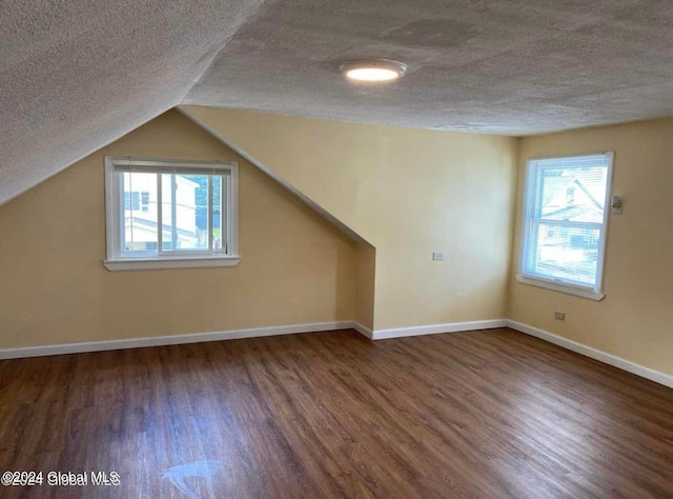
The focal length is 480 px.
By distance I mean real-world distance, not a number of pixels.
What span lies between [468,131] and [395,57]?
2908 millimetres

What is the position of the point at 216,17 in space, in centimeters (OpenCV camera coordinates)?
(-38, -73, 150)

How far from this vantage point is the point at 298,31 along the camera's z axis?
201 cm

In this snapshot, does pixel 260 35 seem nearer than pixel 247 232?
Yes

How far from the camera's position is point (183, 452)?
2848mm

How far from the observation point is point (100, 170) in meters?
4.38

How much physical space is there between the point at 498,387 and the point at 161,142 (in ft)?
12.3

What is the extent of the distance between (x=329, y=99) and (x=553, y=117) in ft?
6.36

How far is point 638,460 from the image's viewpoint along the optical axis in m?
2.87

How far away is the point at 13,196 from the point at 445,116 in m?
3.50

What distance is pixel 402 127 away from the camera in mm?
4895

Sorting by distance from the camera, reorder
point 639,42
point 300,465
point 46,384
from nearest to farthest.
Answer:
point 639,42 → point 300,465 → point 46,384

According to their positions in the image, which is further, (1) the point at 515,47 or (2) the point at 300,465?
(2) the point at 300,465

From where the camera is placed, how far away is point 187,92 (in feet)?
10.6

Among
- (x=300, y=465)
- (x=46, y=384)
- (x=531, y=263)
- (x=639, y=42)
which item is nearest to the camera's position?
(x=639, y=42)

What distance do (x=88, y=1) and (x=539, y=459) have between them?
313cm

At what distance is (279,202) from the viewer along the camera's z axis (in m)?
4.99

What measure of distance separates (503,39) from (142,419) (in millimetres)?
3122

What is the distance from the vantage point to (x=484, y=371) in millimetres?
4301

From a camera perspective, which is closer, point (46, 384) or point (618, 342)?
point (46, 384)

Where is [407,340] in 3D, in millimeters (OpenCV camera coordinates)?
(761, 975, 5113)

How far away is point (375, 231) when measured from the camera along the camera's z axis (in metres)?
4.95

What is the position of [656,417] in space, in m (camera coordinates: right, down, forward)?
(2.31, 1.21, 3.44)
